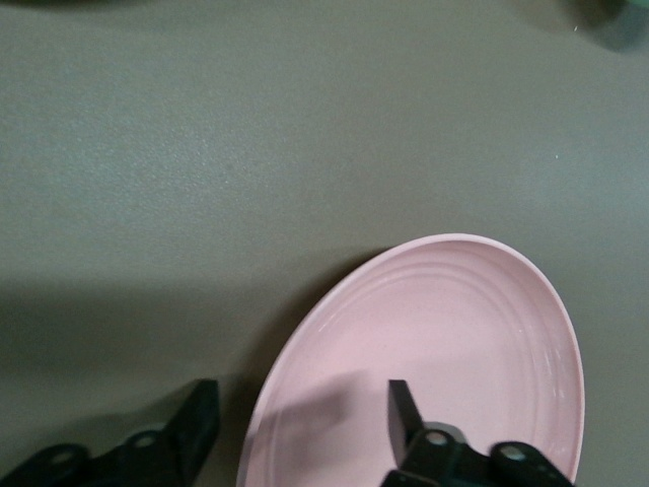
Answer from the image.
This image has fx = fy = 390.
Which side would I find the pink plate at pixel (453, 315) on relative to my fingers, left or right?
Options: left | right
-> right
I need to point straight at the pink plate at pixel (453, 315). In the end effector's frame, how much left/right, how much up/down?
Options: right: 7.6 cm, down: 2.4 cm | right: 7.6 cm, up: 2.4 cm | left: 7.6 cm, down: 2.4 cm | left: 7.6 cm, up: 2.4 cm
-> right: 7.6 cm, up: 2.4 cm
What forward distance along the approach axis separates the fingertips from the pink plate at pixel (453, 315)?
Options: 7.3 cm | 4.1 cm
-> 4.1 cm
